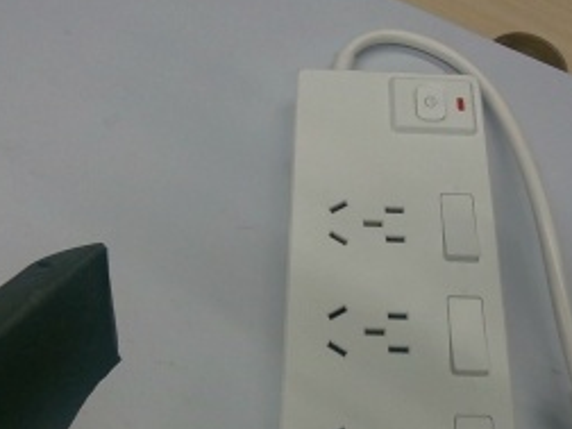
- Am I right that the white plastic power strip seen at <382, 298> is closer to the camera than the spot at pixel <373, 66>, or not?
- yes
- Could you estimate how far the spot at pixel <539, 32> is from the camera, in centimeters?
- around 28.9 cm
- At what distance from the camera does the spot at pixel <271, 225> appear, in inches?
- around 9.0 in
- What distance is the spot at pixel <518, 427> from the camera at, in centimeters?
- around 19.2 cm
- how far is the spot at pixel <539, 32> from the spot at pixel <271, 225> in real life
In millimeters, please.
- around 204 mm
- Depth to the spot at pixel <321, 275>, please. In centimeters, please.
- around 19.3 cm
